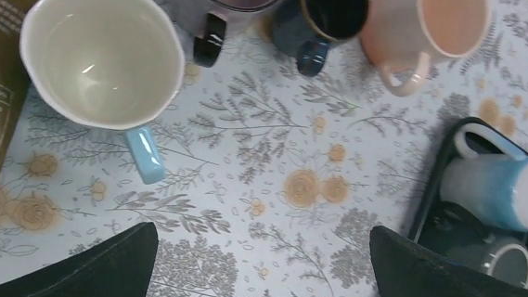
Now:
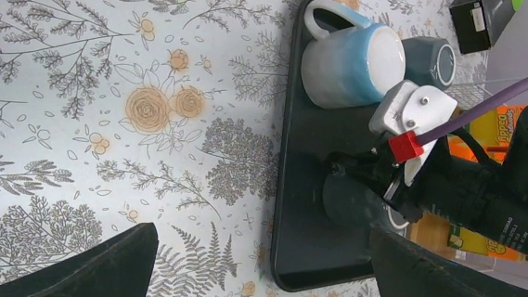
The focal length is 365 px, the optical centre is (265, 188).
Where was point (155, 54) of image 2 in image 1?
[319, 145]
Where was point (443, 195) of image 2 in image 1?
out of view
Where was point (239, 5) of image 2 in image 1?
[399, 116]
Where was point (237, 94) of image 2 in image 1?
[377, 190]
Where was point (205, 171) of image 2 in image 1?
[332, 251]
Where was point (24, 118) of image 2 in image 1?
[213, 176]
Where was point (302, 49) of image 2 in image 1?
[447, 163]
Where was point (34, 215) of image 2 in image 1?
[195, 251]
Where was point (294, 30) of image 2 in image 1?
[444, 144]
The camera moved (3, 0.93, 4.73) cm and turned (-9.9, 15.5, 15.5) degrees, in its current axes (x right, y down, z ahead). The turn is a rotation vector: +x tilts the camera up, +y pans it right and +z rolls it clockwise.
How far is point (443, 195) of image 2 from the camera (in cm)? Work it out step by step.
Match in image 1: out of view, so can't triangulate
Depth by eye ≈ 30.7 cm
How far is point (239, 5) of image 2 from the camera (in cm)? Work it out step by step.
Match in image 1: (399, 116)
Lens distortion: small
Without the rotation = (399, 116) rotated by (9.9, -15.5, -15.5) degrees = (268, 33)
Shift in x = 268 − 239 = 29 px
Pixels from centre = 268 − 265 = 3 px
Depth = (focal length × move right − pixels from centre × move ahead) ÷ shift = (365 × 3 − 3 × 4.73) ÷ 29 = (1095 − 14.19) ÷ 29 = 1080.81 ÷ 29 = 37.3 cm
